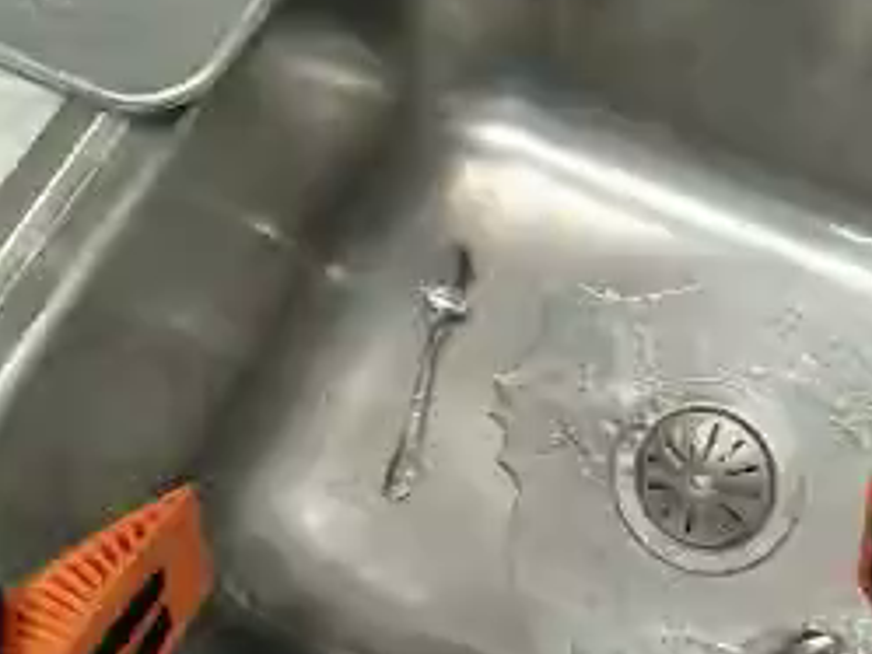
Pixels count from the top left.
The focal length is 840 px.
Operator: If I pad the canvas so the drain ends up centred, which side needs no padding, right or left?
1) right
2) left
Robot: 2
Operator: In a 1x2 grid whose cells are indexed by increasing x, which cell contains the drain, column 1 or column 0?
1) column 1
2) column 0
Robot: 1
